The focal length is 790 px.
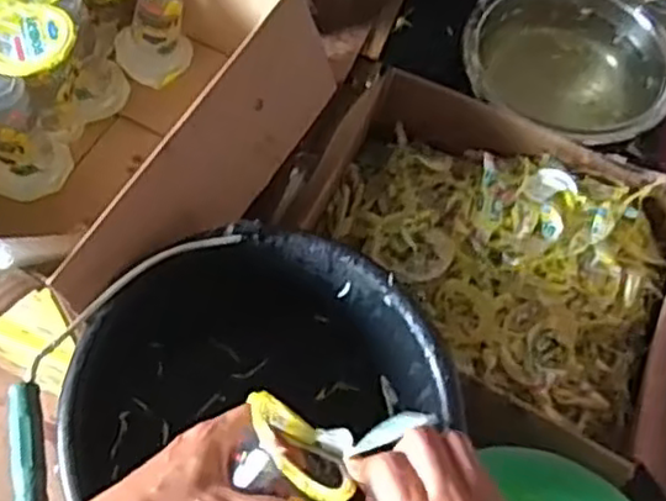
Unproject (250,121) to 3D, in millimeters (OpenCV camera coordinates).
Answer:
(-70, -106, 645)

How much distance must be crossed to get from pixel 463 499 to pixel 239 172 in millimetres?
334

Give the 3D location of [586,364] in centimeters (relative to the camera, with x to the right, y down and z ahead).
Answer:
(22.2, 10.2, 73.8)

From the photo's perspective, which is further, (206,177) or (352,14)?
(352,14)

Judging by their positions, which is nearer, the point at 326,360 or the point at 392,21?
the point at 326,360

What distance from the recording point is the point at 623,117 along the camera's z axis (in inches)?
35.64

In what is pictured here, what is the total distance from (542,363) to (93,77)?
47.8cm

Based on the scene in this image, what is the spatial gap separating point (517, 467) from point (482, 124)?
0.326 metres

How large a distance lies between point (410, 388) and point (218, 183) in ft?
0.708

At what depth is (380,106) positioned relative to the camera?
2.699ft

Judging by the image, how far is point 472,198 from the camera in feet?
2.477

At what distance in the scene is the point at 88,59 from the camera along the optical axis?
0.676m

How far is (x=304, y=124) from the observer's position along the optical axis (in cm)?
70.3

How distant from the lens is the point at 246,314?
688 mm

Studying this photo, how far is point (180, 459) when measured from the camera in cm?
43.4

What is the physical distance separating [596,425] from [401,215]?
25.2 centimetres

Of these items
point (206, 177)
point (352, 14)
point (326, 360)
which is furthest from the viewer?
point (352, 14)

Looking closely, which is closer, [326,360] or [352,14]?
[326,360]

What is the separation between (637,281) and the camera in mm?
741

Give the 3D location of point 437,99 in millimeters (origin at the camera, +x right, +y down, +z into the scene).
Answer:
(100, -151, 805)

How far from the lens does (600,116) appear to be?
0.912 meters

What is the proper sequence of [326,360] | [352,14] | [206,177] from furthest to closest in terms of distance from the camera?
[352,14] > [326,360] > [206,177]

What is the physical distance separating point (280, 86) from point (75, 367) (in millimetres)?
292
